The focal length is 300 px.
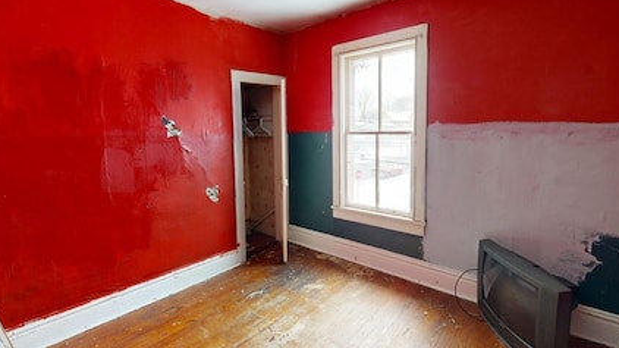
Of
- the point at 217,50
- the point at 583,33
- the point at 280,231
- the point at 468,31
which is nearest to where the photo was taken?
the point at 583,33

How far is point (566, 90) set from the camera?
6.04 ft

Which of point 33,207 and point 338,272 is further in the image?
point 338,272

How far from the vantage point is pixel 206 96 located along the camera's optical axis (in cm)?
283

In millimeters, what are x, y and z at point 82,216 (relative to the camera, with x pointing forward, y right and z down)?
(2240, -1603, 289)

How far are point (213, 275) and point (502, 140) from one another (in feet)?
9.13

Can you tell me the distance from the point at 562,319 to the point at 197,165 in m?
2.83

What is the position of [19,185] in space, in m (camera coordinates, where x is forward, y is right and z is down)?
(1.98, -1.81, 0.06)

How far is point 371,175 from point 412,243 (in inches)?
29.5

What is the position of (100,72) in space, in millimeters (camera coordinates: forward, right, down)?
(2212, -1515, -751)

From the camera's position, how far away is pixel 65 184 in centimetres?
214

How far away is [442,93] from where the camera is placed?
2.37 m

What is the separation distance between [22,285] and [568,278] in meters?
3.55

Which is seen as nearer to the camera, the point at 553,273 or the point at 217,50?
the point at 553,273

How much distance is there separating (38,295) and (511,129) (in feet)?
11.2

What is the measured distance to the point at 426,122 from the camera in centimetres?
249

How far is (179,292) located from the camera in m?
2.74

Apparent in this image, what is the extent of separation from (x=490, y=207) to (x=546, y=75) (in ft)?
3.30

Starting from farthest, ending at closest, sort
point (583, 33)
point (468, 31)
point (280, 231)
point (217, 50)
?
point (280, 231) → point (217, 50) → point (468, 31) → point (583, 33)

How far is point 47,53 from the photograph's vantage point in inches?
78.5

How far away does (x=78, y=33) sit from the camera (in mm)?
2099

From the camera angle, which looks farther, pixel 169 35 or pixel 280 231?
pixel 280 231

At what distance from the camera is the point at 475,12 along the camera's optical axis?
213cm
